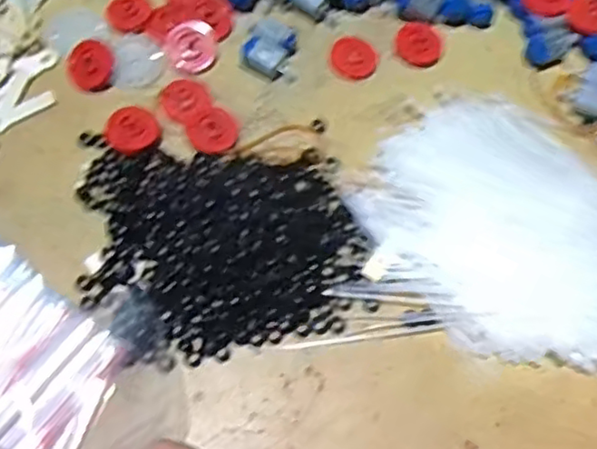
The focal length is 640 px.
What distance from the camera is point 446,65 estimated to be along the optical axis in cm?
42.9

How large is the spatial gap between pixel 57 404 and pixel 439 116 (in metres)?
0.279

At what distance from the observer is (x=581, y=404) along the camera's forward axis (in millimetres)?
347

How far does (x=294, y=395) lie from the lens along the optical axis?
1.113 ft

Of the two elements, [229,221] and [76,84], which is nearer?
[229,221]

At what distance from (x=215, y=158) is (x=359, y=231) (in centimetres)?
9.7

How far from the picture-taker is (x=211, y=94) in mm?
407

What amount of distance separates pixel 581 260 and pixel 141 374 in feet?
0.822

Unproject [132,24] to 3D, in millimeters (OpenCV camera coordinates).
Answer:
(-111, -133, 421)

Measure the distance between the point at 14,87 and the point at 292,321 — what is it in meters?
0.232

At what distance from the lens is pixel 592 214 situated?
1.253ft

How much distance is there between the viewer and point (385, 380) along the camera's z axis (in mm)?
346

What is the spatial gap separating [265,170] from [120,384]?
145 mm

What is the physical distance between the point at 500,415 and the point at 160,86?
28.0 centimetres

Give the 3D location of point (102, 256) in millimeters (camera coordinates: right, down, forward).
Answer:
(-111, 18, 358)

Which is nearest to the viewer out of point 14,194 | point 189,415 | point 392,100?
point 189,415

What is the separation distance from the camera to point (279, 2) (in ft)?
1.446

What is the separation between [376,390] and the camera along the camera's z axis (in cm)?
34.3

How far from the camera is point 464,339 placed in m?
0.353

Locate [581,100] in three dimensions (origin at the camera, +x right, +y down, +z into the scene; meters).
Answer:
(0.181, -0.080, 0.416)

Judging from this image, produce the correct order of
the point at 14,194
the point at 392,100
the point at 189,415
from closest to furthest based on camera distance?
the point at 189,415
the point at 14,194
the point at 392,100

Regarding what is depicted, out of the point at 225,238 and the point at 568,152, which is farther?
the point at 568,152

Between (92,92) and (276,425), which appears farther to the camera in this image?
(92,92)
